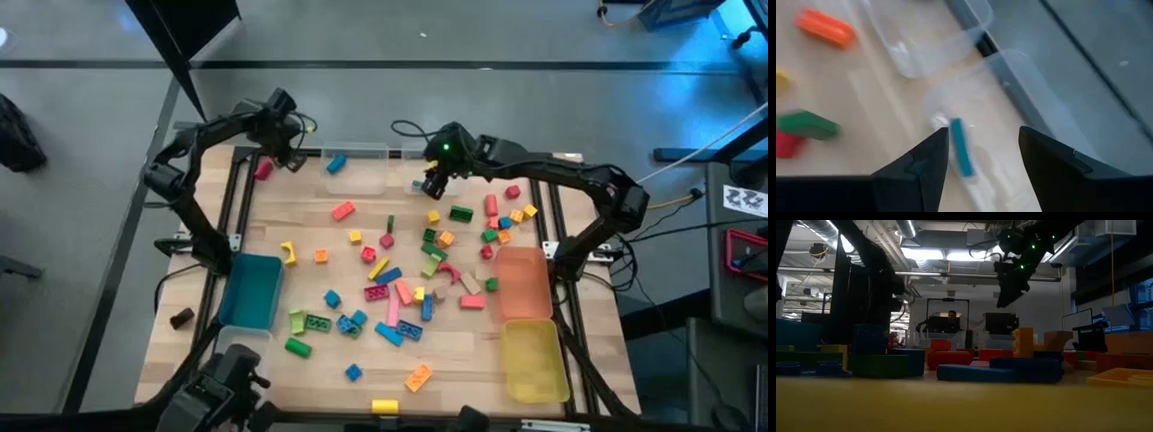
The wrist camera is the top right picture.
The depth at the blue block at <962, 151> is 23.7 cm.
To center on the blue block at <962, 151>, the arm must translate left.
